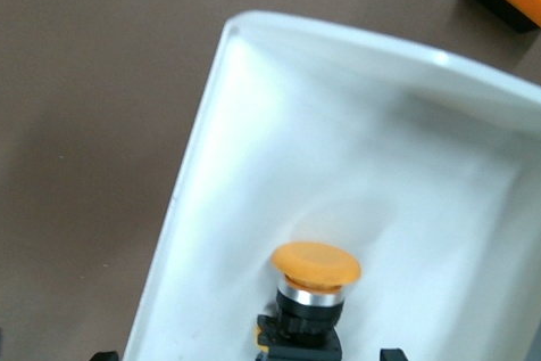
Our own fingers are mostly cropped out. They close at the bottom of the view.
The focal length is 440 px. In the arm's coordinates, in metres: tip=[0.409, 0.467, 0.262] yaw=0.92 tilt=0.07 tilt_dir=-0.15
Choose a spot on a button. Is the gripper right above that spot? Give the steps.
Button: at (306, 337)
Going straight down, the gripper lands at: (251, 306)
Gap right in the picture ≈ 0.023 m
Gap up in the picture ≈ -0.006 m
Picture right, in the arm's axes = (cos(yaw), sin(yaw)) = (cos(0.92), sin(0.92)) = (0.606, 0.796)
Picture up, in the arm's axes = (-sin(yaw), cos(yaw)) = (-0.796, 0.606)
Move = gap right × picture right + gap up × picture up = 0.023 × (0.606, 0.796) + (-0.006) × (-0.796, 0.606) = (0.019, 0.015) m
Target = tip + move = (0.409, 0.467) + (0.019, 0.015) = (0.428, 0.482) m
Length of the move = √(0.019² + 0.015²) = 0.024 m
Lined up (within 0.02 m)? 0.024 ≥ 0.02, so no
